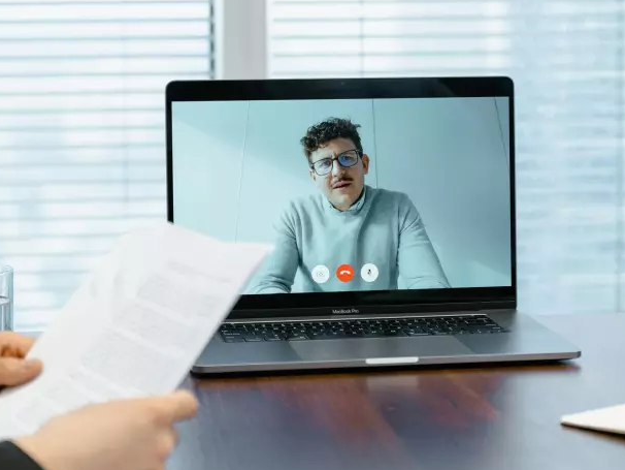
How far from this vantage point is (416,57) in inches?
102

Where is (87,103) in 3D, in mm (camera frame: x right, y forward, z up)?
(-441, 2530, 256)

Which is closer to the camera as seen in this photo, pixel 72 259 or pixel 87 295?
pixel 87 295

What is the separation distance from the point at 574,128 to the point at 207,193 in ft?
3.98

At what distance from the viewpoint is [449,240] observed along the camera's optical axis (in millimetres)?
1692

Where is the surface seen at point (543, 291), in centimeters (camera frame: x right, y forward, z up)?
(48, 270, -12)

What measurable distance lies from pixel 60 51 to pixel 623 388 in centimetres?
151

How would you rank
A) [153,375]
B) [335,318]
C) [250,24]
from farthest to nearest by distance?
[250,24]
[335,318]
[153,375]

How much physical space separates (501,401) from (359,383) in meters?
0.16

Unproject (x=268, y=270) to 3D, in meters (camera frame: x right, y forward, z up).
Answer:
(-0.06, 1.66, -0.04)

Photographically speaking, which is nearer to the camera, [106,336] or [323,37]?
[106,336]

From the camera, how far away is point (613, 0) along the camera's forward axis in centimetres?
264

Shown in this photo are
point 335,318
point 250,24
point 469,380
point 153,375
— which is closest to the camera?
point 153,375

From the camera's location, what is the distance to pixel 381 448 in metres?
1.13

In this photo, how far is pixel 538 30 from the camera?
2.62 metres

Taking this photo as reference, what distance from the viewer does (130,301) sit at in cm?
116

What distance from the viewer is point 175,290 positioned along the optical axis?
1.15 metres

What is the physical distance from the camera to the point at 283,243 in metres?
1.66

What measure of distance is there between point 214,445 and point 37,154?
1.48 meters

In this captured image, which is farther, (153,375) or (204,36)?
(204,36)

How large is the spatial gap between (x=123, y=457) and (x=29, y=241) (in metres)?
1.64

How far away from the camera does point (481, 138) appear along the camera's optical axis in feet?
5.66

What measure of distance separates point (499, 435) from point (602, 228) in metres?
1.60
